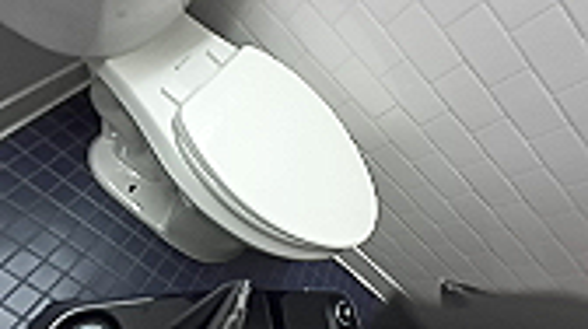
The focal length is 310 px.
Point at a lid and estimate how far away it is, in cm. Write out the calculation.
Position in the image: (264, 138)
Opposite edges: (210, 84), (361, 235)
Apparent size = sqrt((361 - 210)^2 + (235 - 84)^2) = 214 px
Physical size: about 41.0 cm
Depth = focal length * physical size / apparent size = 310 * 41.0 / 214 = 59.4 cm
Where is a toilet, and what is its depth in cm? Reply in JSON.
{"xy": [225, 155], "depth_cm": 53.4}
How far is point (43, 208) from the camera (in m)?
0.75
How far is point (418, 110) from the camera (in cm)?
70.4
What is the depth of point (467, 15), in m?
0.56
